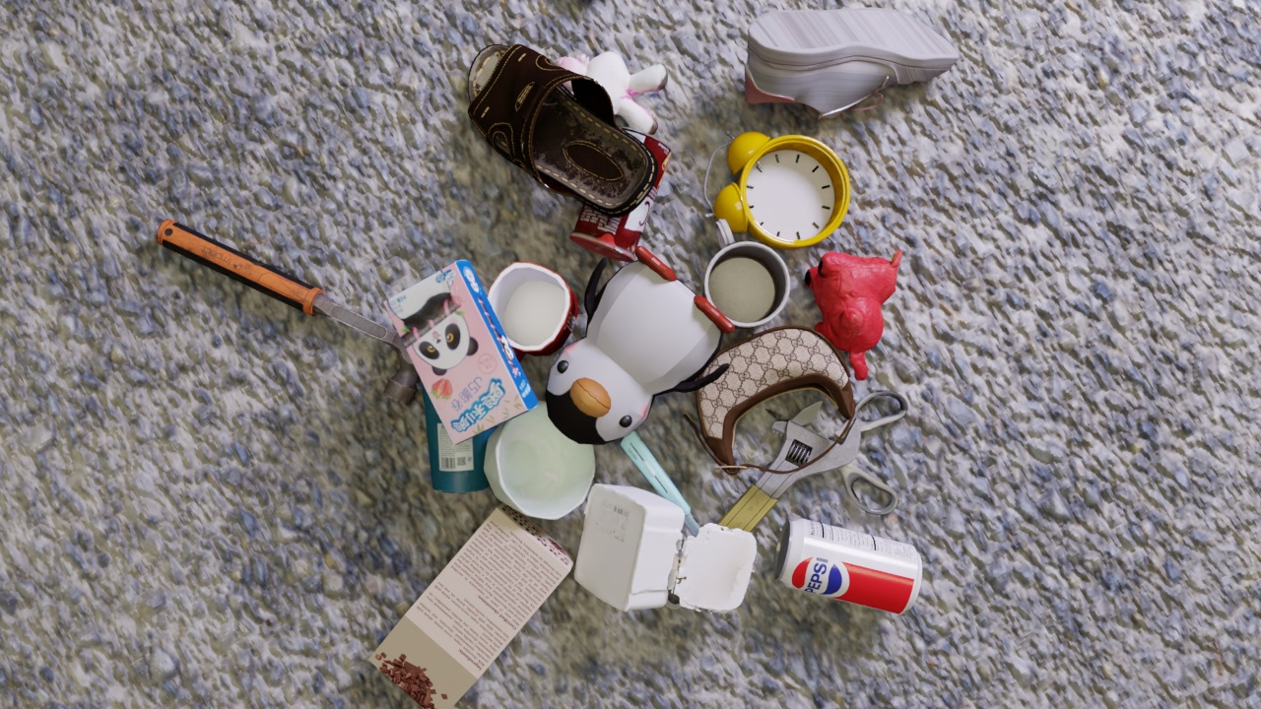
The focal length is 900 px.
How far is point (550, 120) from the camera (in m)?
0.850
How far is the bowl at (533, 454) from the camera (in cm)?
90.8
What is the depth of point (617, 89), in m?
0.925
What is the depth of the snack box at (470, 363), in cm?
84.9
